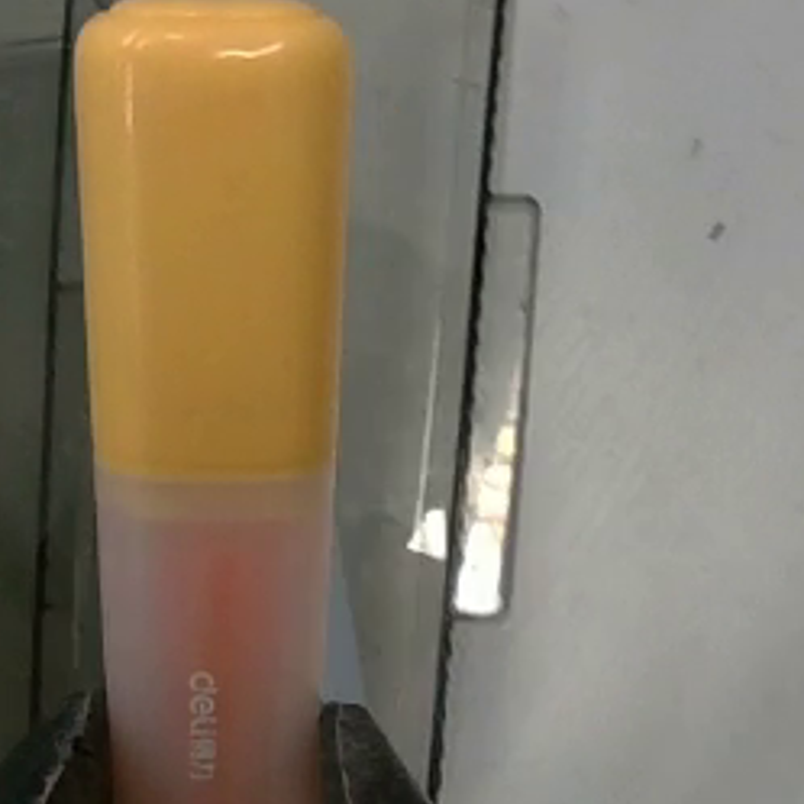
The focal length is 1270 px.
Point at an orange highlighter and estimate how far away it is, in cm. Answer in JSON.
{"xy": [214, 95], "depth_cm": 10.3}
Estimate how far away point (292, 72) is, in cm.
10.3
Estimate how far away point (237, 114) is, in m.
0.104
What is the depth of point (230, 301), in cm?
11.1
